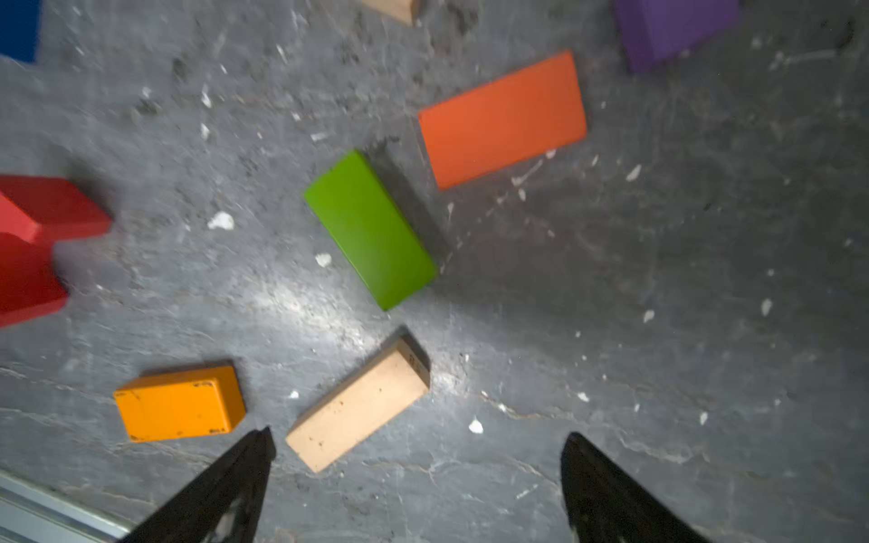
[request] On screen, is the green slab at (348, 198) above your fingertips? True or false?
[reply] True.
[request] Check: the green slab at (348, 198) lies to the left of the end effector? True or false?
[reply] True.
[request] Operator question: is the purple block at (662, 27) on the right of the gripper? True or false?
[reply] True.
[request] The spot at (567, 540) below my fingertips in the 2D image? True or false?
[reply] True.
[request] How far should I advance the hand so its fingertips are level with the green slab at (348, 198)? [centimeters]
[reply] 6.5 cm.
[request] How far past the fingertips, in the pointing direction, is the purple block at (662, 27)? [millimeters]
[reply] 69 mm.
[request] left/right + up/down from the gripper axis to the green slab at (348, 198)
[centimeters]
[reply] 2.6 cm to the left; 5.6 cm up.
